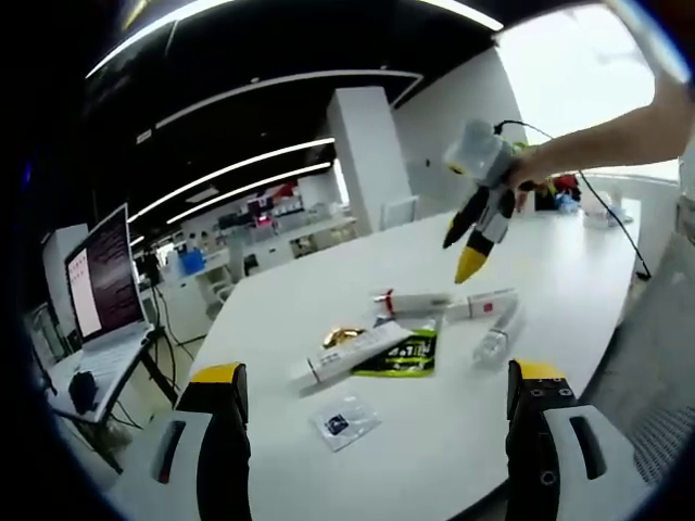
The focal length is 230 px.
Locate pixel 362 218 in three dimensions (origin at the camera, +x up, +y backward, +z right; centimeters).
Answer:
(63.6, -298.3, -12.0)

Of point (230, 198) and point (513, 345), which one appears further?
point (230, 198)

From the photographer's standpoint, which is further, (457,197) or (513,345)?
(457,197)

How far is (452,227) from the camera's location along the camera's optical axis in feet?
1.11

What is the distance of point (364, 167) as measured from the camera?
8.772ft

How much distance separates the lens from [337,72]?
1916mm

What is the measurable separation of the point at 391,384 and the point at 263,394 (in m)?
0.19

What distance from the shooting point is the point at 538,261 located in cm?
44.9

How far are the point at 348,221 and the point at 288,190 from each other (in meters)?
2.93

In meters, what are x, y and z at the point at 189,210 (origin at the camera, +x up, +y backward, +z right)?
(1.441, -4.327, -4.591)

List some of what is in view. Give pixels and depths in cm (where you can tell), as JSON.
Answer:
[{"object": "black cable", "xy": [617, 219]}, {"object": "laptop", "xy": [106, 277]}, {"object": "white table", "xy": [358, 282], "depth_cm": 61.9}]

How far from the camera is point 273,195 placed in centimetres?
475.9

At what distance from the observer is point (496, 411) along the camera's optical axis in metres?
0.17

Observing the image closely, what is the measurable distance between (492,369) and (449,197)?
3096mm

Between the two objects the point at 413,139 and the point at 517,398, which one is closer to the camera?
the point at 517,398

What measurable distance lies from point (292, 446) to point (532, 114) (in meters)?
2.73

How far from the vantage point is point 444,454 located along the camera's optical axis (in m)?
0.15

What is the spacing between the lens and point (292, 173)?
492.9 centimetres
